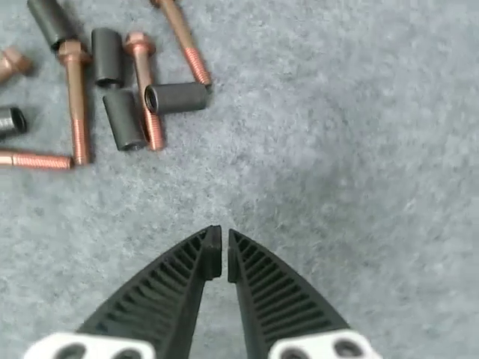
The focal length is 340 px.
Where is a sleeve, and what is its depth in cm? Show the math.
Location: (176, 97)
Edges: (145, 100), (208, 96)
Size in the image = √((208 - 145)² + (100 - 96)²) = 63 px
Physical size ≈ 3.9 cm
Distance from the camera = focal length × physical size / size in the image = 340 × 3.9 / 63 = 21.0 cm
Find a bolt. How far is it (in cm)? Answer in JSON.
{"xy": [143, 82], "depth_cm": 21.3}
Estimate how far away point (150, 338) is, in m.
0.079
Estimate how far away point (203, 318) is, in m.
0.202
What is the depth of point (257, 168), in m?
0.222
